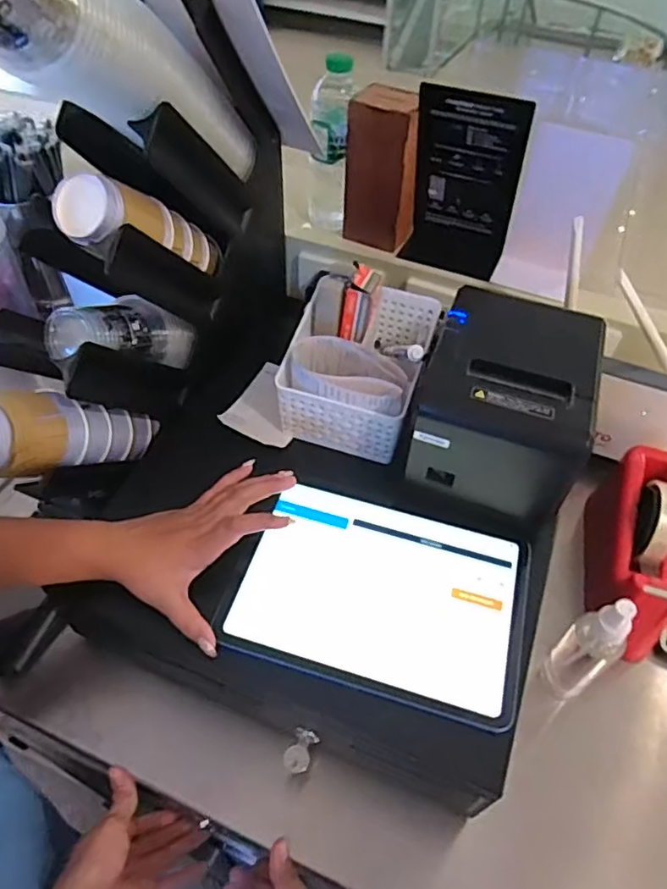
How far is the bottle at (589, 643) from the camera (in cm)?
52.7
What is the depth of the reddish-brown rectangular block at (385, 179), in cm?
73.6
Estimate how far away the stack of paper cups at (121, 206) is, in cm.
60.4
